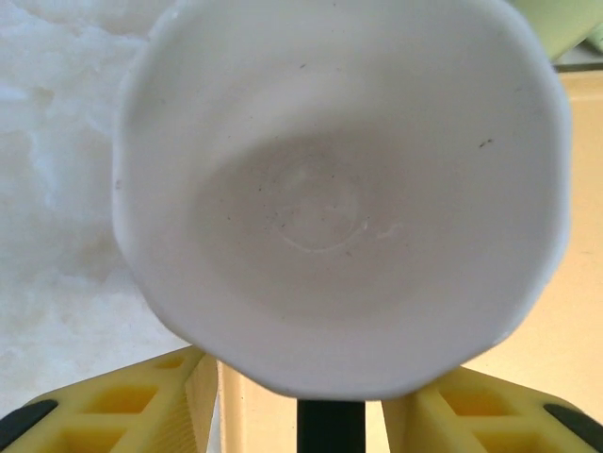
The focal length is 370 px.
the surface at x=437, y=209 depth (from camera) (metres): 0.087
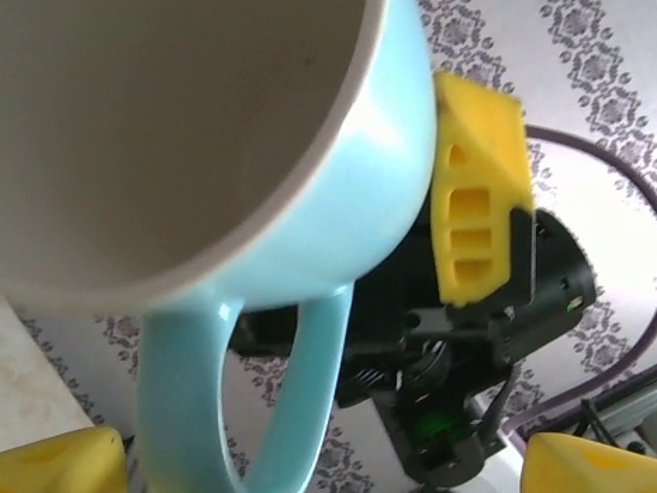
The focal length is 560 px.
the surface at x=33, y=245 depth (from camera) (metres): 0.091
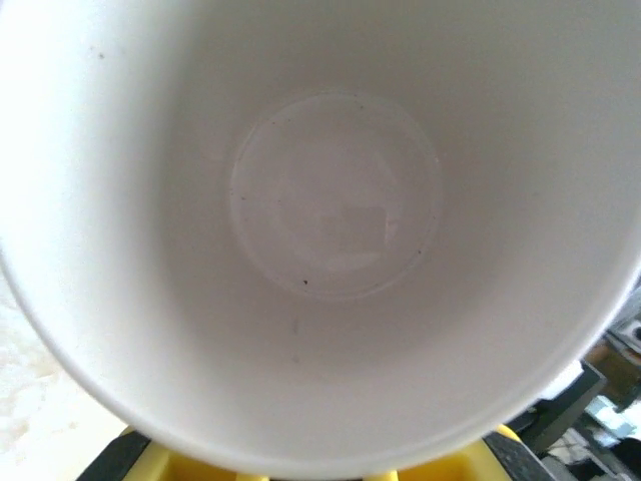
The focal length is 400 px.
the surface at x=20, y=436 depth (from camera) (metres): 0.391
